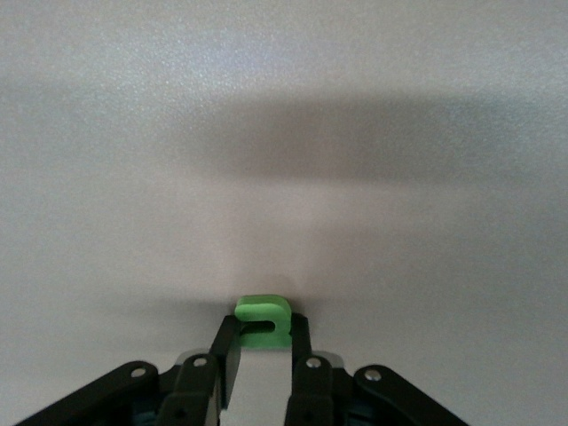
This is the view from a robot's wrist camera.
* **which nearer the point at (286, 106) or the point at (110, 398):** The point at (110, 398).
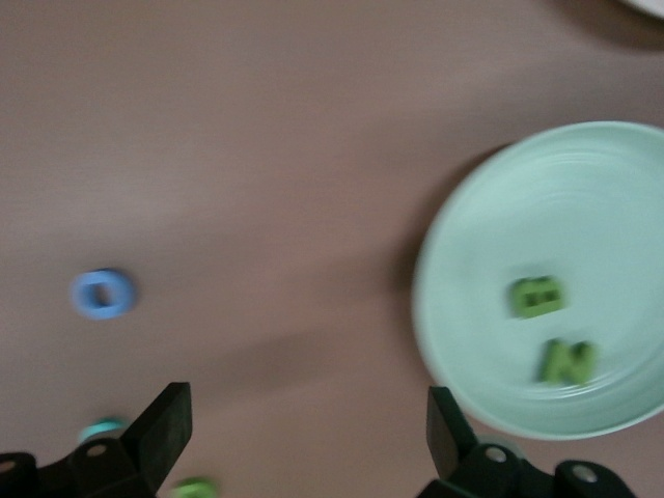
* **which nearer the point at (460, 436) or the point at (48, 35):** The point at (460, 436).
